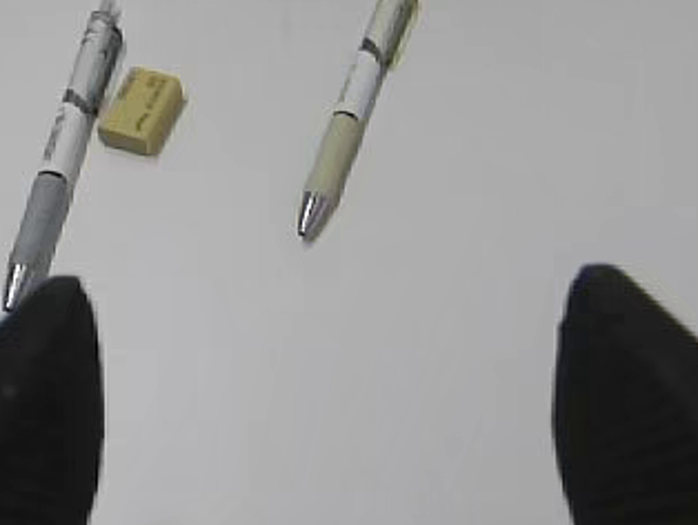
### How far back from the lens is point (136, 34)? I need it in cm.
44.2 cm

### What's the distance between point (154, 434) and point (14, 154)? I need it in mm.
127 mm

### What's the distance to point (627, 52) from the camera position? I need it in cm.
43.9 cm

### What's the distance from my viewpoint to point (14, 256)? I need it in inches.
14.9 in

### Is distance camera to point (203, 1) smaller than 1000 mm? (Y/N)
Y

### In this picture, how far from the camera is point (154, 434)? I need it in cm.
35.6 cm

